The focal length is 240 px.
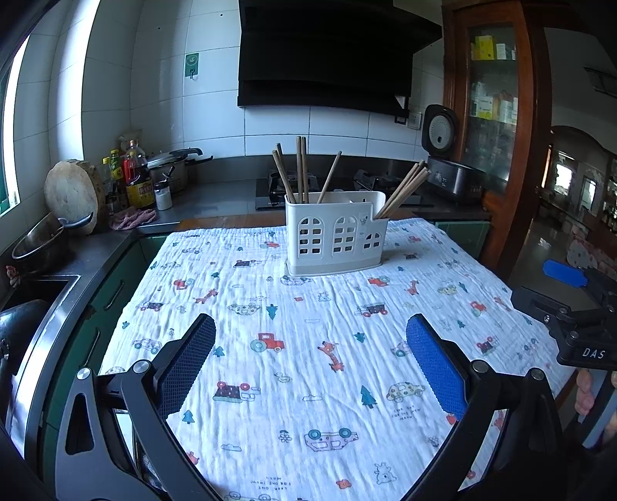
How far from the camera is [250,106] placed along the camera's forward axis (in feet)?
3.283

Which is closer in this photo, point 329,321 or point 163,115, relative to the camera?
point 329,321

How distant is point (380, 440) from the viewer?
18.5 centimetres

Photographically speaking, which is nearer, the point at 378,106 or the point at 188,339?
the point at 188,339

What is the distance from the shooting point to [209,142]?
104.8 centimetres

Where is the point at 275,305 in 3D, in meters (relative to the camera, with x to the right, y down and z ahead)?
(-0.057, 0.090, 0.373)

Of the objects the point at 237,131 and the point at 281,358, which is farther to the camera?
the point at 237,131

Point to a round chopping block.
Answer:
[73, 193]

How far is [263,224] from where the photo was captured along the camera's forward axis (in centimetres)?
65.4

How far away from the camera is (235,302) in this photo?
374mm

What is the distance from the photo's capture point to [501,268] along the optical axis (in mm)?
1000

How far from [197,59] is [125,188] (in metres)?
0.732

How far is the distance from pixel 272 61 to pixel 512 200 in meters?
1.312

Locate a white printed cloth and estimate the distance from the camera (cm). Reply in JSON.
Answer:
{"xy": [309, 366], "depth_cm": 27.7}

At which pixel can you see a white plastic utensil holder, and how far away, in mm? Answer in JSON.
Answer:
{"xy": [334, 235], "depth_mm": 419}

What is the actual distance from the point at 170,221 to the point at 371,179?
0.842 meters

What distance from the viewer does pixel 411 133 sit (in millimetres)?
1219

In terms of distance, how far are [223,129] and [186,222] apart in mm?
639

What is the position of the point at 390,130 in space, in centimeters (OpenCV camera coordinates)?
(45.1, -67.9, 119.3)

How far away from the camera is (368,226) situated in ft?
1.410
